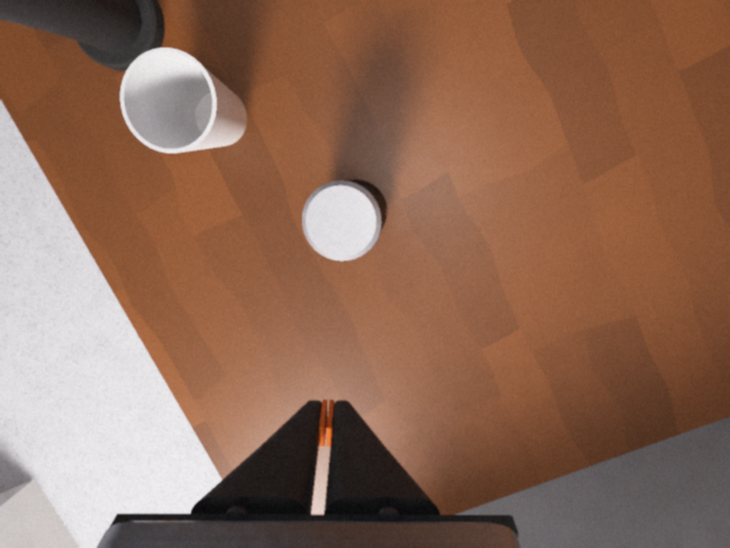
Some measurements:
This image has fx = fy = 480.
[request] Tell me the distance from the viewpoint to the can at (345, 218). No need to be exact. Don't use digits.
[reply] thirty-nine centimetres
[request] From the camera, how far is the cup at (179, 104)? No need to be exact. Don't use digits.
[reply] forty-seven centimetres
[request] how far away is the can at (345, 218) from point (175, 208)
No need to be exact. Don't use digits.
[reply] twenty-four centimetres
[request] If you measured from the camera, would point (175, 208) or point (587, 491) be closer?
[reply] point (175, 208)
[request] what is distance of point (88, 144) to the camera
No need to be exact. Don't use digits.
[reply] fifty-two centimetres
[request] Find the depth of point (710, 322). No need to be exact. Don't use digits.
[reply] fifty centimetres
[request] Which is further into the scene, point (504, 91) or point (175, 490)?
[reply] point (175, 490)
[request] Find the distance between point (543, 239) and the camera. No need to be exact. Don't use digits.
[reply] fifty centimetres
